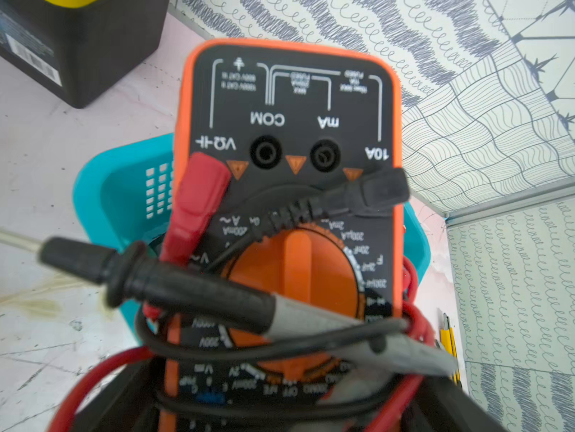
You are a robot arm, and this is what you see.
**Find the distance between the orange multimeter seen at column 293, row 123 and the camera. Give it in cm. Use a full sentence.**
The distance between the lens and the orange multimeter seen at column 293, row 123 is 7.6 cm.

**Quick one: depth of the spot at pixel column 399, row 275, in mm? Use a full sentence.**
The depth of the spot at pixel column 399, row 275 is 81 mm.

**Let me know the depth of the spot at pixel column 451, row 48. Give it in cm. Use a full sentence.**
The spot at pixel column 451, row 48 has a depth from the camera of 36.4 cm.

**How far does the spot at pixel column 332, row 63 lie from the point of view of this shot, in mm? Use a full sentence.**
The distance from the camera to the spot at pixel column 332, row 63 is 80 mm.

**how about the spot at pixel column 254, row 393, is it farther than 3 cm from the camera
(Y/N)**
Y

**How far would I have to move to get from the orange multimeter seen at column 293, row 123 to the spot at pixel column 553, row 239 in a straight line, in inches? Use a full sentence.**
The estimated distance from the spot at pixel column 553, row 239 to the orange multimeter seen at column 293, row 123 is 29.5 in.

